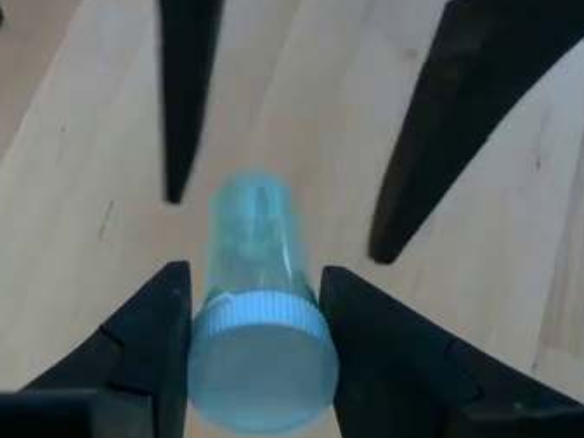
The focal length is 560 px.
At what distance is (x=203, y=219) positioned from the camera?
0.360 metres

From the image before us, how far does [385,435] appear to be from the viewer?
0.254 ft

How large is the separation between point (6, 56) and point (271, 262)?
0.315 m

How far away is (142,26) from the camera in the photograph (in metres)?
0.371

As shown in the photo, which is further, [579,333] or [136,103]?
[579,333]

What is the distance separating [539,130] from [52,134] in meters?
0.352

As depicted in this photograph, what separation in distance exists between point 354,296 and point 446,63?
2.78 inches

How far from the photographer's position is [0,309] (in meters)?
0.315

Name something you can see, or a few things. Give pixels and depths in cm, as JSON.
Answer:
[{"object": "pale green medicine bottle", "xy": [252, 255], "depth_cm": 11.2}]

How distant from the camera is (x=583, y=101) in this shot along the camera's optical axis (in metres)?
0.462

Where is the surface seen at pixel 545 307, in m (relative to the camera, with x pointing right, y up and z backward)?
(0.173, -0.061, -0.420)

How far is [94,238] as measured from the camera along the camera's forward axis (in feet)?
1.110

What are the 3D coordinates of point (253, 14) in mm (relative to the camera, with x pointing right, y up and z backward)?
(-28, 146, -395)

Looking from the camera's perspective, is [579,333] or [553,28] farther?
[579,333]

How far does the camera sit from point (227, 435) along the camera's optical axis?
0.341 metres

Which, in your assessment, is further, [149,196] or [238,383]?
[149,196]

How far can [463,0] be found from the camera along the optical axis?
141mm

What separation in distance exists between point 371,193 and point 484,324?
0.117 meters
